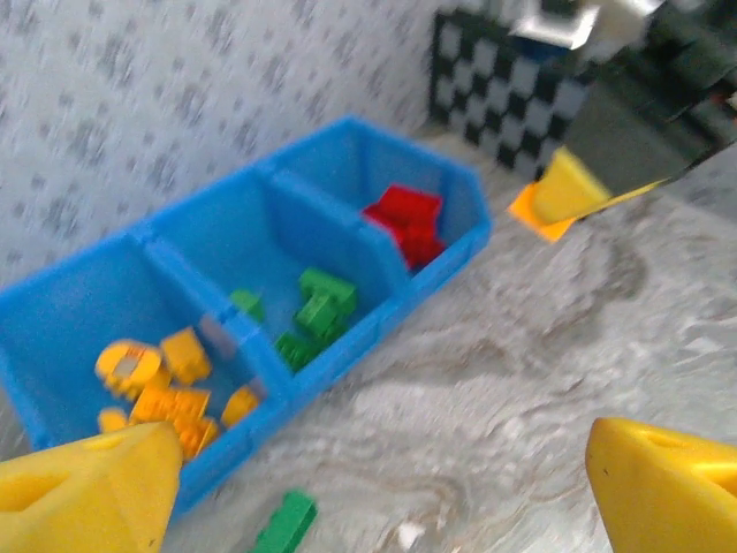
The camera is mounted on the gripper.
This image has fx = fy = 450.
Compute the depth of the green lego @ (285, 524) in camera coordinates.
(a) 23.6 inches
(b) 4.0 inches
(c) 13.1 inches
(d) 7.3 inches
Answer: (c) 13.1 inches
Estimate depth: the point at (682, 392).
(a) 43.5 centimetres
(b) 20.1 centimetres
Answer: (a) 43.5 centimetres
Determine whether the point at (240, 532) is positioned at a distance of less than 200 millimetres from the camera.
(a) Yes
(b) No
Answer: (b) No
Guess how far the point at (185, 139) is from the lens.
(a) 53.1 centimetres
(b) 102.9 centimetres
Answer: (a) 53.1 centimetres
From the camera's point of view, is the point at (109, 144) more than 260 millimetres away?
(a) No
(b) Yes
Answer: (b) Yes
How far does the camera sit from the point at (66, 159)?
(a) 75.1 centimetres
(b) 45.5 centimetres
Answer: (b) 45.5 centimetres
